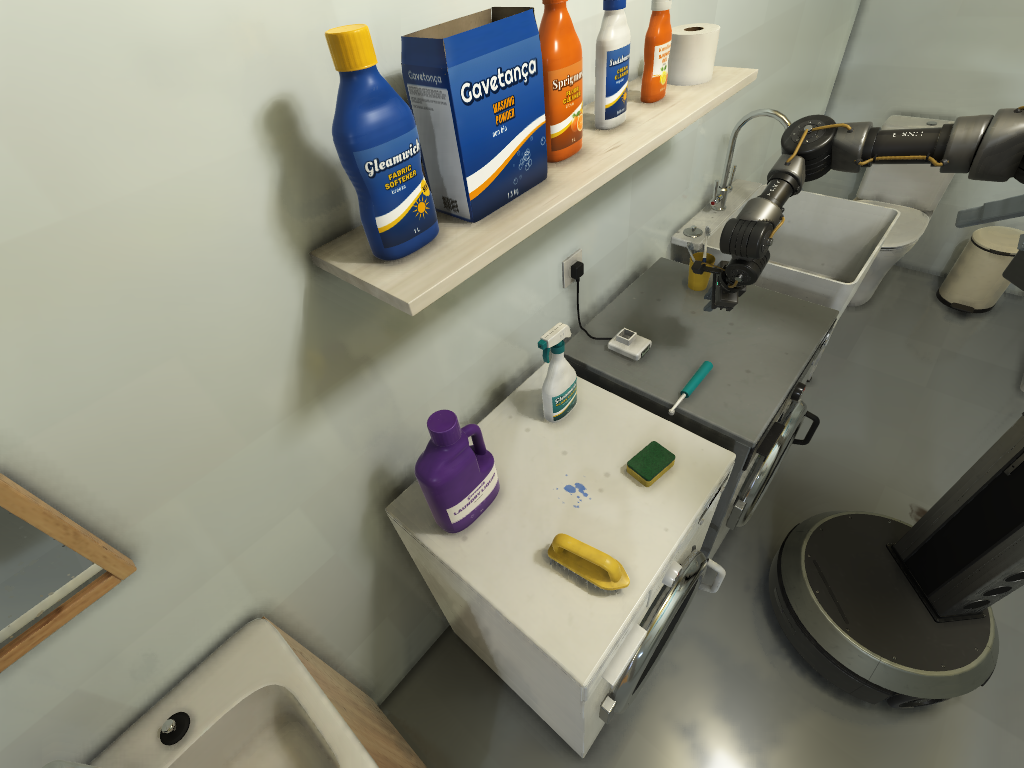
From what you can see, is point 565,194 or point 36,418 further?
point 565,194

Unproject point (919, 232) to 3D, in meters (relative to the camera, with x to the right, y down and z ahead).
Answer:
(1.953, -0.726, 2.314)

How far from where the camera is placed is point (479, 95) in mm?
655

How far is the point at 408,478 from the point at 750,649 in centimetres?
126.6

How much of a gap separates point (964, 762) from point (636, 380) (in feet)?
4.547

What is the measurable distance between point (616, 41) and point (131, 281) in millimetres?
861

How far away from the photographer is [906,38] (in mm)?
2303

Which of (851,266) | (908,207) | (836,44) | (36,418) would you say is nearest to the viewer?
(36,418)

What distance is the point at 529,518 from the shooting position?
1.041 m

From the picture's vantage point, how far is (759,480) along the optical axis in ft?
4.439

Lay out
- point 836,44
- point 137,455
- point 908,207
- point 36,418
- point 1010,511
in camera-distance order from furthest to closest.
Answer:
point 908,207 > point 836,44 > point 1010,511 > point 137,455 > point 36,418

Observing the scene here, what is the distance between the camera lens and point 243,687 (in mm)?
876

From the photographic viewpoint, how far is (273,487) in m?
0.879

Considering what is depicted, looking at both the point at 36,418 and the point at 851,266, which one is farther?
the point at 851,266

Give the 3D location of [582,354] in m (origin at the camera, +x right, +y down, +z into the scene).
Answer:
(0.202, -0.085, 1.386)

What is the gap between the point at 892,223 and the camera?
1.669 m

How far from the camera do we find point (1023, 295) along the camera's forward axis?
2580mm

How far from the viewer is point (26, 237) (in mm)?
503

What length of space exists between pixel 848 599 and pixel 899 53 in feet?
8.490

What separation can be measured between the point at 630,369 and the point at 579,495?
16.61 inches

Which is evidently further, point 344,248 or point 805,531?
point 805,531

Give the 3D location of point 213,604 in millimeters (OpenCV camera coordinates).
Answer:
(-548, 405, 886)

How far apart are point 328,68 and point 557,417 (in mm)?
830
